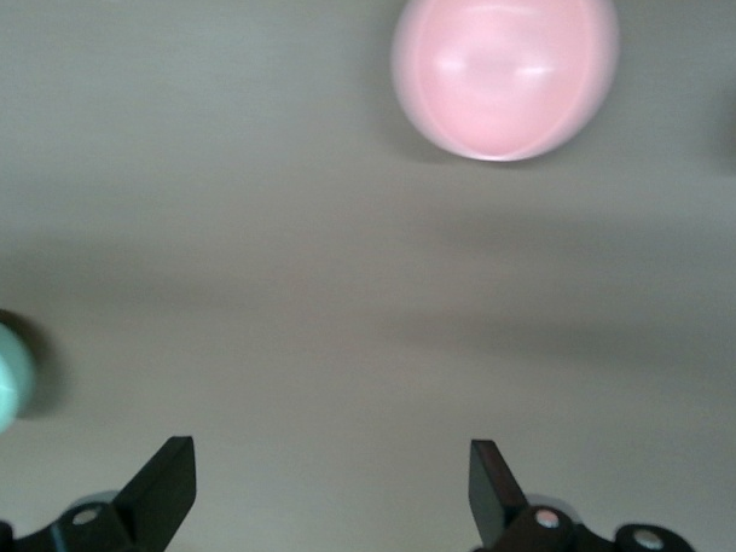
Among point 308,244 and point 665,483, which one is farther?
point 665,483

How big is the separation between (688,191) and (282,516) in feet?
1.731

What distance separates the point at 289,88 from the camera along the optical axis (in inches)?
15.75

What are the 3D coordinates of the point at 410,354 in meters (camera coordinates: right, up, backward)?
(0.041, -0.077, -0.458)

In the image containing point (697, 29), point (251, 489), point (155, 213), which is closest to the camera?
point (697, 29)

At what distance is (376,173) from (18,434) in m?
0.521

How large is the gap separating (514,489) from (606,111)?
0.357 metres

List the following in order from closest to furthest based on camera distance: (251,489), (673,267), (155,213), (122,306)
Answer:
(673,267) < (155,213) < (122,306) < (251,489)

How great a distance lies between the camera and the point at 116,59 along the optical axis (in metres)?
0.410

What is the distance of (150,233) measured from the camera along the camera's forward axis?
45.4 centimetres

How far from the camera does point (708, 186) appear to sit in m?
0.384

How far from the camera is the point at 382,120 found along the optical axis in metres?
0.398

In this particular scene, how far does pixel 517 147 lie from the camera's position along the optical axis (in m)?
0.349

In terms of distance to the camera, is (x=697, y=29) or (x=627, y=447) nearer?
(x=697, y=29)

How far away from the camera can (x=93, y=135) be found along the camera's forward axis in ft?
1.417

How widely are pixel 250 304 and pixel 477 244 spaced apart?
0.742ft

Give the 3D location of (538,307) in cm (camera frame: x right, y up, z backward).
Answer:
(15.7, -2.9, -42.9)

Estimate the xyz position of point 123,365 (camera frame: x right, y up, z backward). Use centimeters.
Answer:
(-26.3, -9.6, -50.1)

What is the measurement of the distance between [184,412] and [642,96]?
0.531 meters

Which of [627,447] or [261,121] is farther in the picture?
[627,447]

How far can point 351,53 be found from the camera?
386mm

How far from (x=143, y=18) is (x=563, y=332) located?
46.5 cm

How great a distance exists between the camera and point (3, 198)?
1.510 ft
